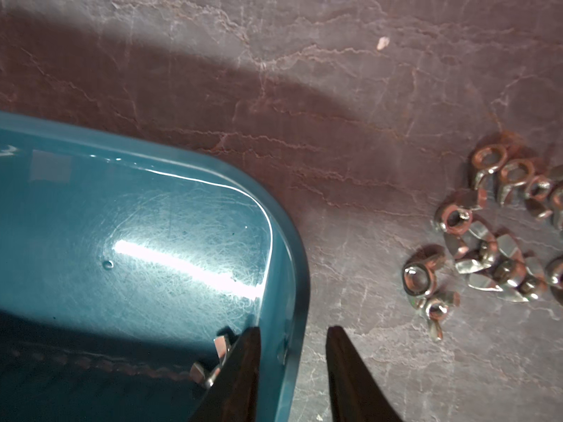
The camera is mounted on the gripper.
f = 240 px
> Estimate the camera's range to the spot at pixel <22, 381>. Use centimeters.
16.1
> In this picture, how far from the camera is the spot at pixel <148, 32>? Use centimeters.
13.8
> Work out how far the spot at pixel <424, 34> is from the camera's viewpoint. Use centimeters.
13.4
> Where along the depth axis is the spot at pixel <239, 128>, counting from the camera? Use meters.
0.147
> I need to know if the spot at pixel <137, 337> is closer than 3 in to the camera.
No.
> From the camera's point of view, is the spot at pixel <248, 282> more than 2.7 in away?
Yes.
